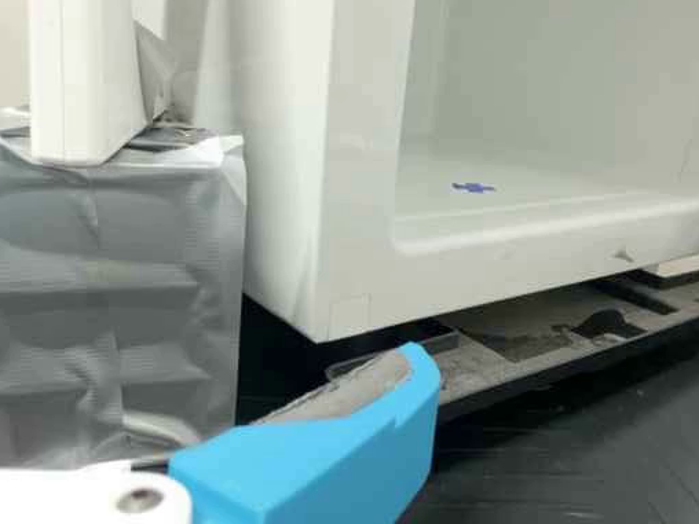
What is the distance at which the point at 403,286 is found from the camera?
0.245m

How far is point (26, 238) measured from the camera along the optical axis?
0.183 metres

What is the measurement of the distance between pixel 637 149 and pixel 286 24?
303mm

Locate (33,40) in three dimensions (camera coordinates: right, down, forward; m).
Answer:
(-0.089, -0.062, 0.171)

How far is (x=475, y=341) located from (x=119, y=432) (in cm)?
15.8

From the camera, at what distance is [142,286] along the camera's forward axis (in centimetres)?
19.7

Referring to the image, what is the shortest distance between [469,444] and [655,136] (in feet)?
0.914

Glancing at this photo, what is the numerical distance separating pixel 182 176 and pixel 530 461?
16.8 cm

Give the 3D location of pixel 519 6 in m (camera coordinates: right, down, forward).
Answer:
(0.133, -0.201, 0.486)

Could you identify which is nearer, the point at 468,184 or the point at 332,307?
the point at 332,307

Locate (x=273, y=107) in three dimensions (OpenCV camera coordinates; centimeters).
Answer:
(-2.9, -5.8, 22.6)

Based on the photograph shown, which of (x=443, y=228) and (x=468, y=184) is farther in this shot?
(x=468, y=184)

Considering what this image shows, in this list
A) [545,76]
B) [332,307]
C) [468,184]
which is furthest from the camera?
[545,76]

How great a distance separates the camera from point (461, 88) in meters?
0.538

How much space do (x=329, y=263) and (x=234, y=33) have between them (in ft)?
0.335

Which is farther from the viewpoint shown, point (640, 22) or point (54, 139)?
point (640, 22)

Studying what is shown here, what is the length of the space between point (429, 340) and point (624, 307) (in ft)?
0.434

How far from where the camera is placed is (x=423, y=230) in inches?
10.30

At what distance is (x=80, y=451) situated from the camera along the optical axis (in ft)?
0.691

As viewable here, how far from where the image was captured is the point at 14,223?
18.1cm

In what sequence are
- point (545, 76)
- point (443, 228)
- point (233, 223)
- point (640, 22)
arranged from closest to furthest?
point (233, 223)
point (443, 228)
point (640, 22)
point (545, 76)

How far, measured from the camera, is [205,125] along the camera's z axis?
0.275 m

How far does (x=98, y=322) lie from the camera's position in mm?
198
